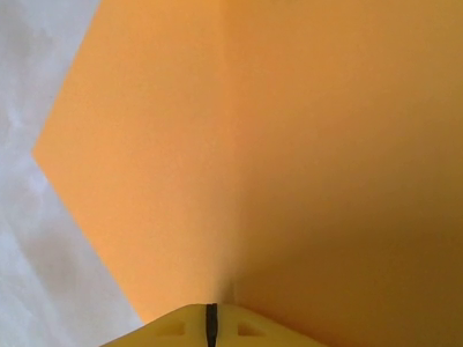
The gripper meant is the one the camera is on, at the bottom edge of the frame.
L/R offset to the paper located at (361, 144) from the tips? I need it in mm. right by 23 millimeters
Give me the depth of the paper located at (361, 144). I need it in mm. 72 millimeters
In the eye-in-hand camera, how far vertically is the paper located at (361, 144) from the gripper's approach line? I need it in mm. up by 43 millimeters
